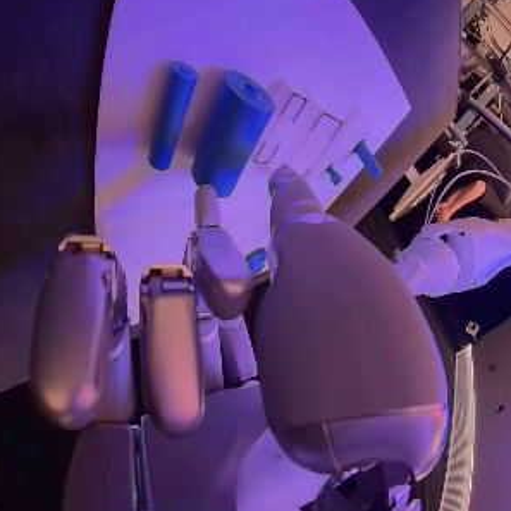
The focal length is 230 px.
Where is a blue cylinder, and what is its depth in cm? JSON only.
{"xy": [243, 109], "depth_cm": 10.8}
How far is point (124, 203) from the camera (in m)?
0.143
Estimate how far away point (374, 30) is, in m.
0.144
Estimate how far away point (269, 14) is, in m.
0.102
